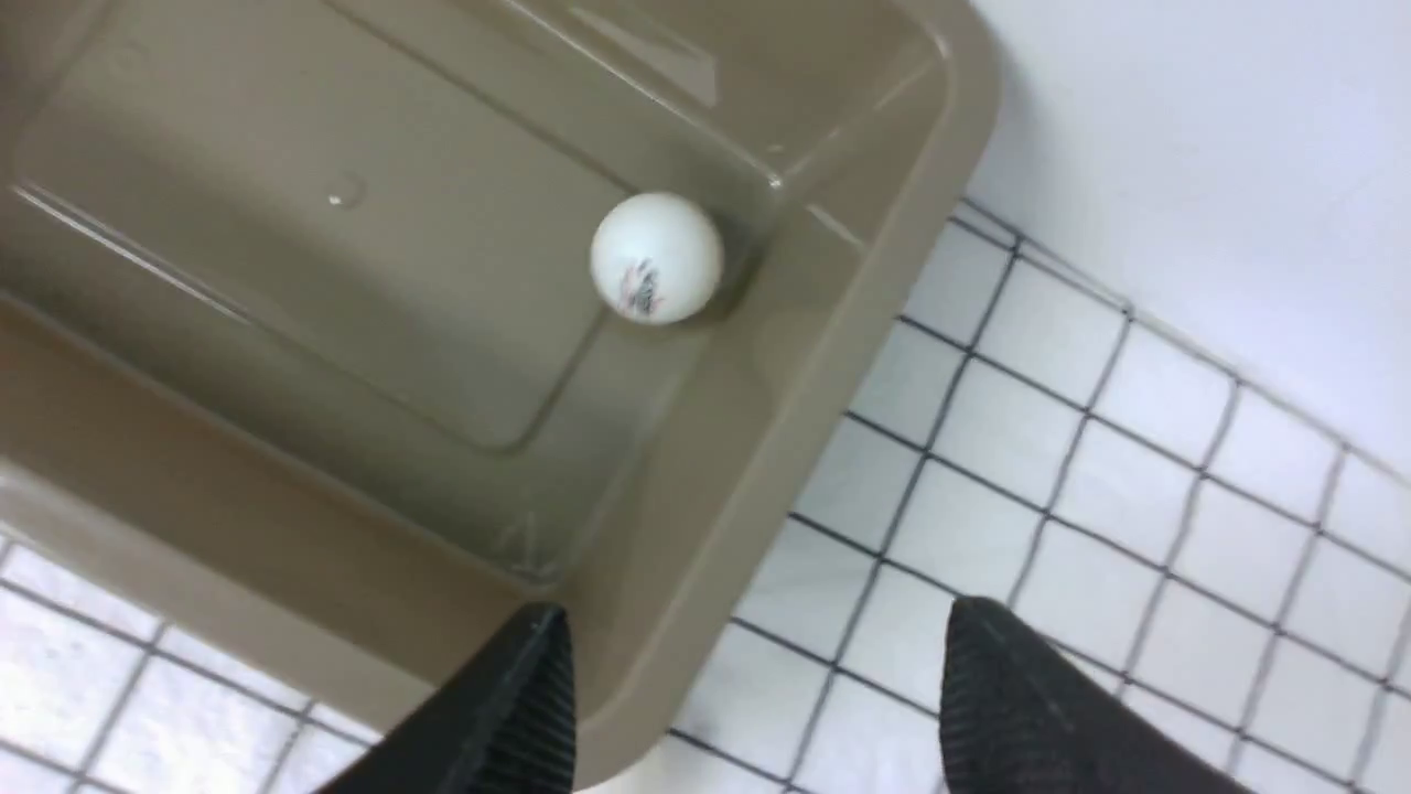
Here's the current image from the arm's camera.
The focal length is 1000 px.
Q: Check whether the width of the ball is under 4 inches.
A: yes
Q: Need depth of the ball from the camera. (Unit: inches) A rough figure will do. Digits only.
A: 11
